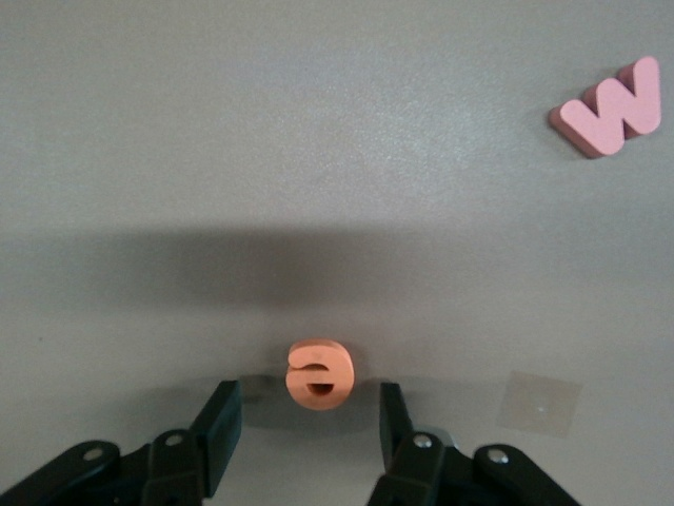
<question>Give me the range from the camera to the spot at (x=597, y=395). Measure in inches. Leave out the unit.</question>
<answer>6.3</answer>
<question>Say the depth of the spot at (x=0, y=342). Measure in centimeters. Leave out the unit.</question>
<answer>15.6</answer>
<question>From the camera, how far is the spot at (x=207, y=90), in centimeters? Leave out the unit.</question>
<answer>14.6</answer>
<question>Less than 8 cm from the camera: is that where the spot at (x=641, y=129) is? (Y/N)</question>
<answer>N.</answer>
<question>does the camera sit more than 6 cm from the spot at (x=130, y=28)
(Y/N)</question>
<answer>Y.</answer>
